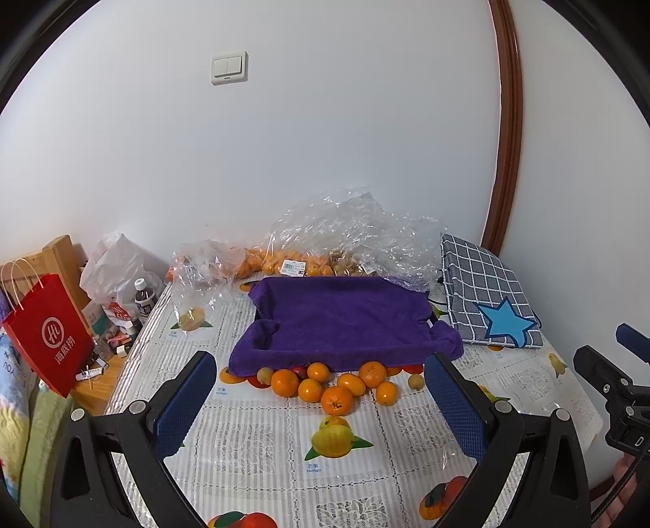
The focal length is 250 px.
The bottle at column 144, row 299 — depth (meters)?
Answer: approximately 0.495 m
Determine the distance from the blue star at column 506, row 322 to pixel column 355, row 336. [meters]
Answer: approximately 0.341 m
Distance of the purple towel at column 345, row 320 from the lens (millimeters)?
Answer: approximately 465 mm
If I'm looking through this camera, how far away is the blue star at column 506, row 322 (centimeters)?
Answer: approximately 42.7 cm
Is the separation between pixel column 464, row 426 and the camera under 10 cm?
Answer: yes
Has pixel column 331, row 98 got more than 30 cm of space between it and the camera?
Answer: yes
